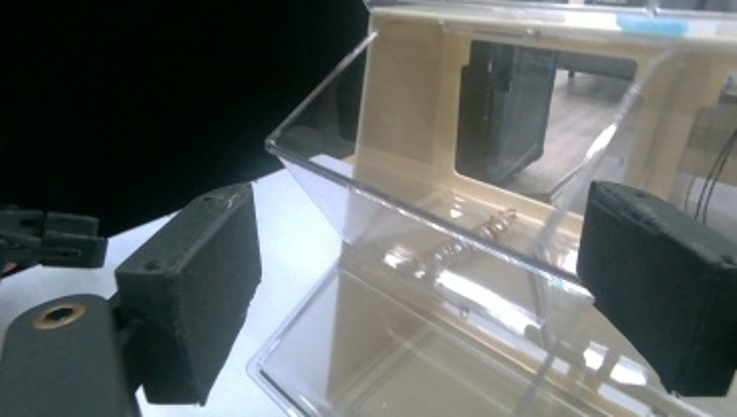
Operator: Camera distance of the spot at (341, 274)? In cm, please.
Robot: About 26.4 cm.
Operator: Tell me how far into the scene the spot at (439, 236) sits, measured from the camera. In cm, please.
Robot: 14.8 cm, roughly.
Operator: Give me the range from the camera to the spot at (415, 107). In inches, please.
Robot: Roughly 10.8 in from the viewpoint.
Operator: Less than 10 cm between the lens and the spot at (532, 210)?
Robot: No.
